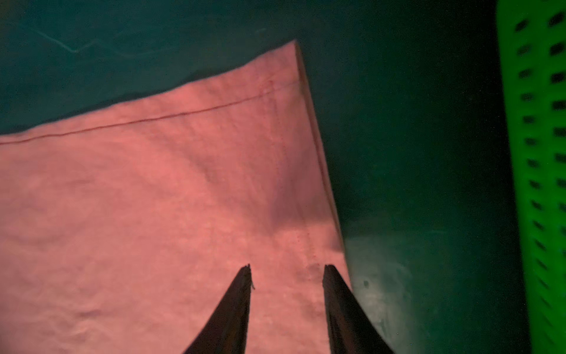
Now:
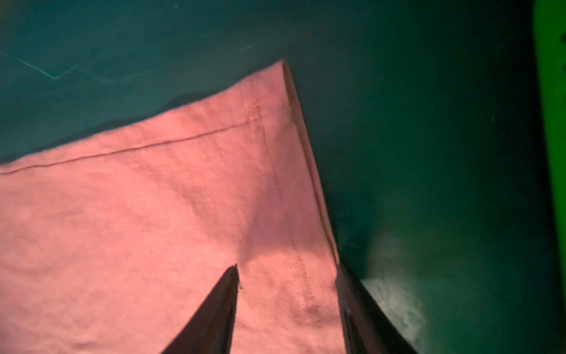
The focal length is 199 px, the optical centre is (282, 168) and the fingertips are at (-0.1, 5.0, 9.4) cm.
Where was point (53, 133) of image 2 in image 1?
[70, 103]
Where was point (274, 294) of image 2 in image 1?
[279, 255]
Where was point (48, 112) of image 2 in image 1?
[66, 83]
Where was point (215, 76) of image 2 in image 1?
[232, 54]
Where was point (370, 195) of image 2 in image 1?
[366, 163]
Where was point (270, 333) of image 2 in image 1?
[273, 293]
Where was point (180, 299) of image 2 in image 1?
[188, 264]
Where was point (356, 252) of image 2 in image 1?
[353, 216]
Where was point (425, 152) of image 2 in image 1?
[414, 125]
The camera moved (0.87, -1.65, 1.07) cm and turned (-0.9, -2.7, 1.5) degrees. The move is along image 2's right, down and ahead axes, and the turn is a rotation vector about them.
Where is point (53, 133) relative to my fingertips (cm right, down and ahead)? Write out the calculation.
Match in image 1: (70, 103)
Lens distortion: small
With the camera's turn undone = (70, 103) rotated by (0.9, 2.7, -1.5) degrees = (87, 108)
Disparity in x = 87 - 53 = 34 px
Pixels from centre = 87 - 282 = -195 px
Depth = (focal length × move right - pixels from centre × move ahead) / disparity = (199 × 0.87 - (-195) × 1.07) / 34 = (173.13 - (-208.65)) / 34 = 381.78 / 34 = 11.2 cm
Right of the camera ≈ -13.0 cm
Down from the camera ≈ -1.8 cm
Offset = (right, down, depth) - fingertips = (-13.0, -1.8, 11.2) - (-0.1, 5.0, 9.4) = (-12.9, -6.8, 1.8) cm
Is that point where the fingertips would close? no
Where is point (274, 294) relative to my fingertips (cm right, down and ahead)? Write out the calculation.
Match in image 1: (279, 255)
Lens distortion: small
With the camera's turn undone = (279, 255) rotated by (0.9, 2.7, -1.5) degrees = (291, 251)
Disparity in y = 251 - 294 = -43 px
Pixels from centre = 251 - 168 = 83 px
Depth = (focal length × move down - pixels from centre × move ahead) / disparity = (199 × (-1.65) - 83 × 1.07) / (-43) = (-328.35 - 88.81) / (-43) = -417.16 / (-43) = 9.7 cm
Right of the camera ≈ -0.4 cm
Down from the camera ≈ 5.8 cm
Offset = (right, down, depth) - fingertips = (-0.4, 5.8, 9.7) - (-0.1, 5.0, 9.4) = (-0.3, 0.8, 0.3) cm
Is that point where the fingertips would close? yes
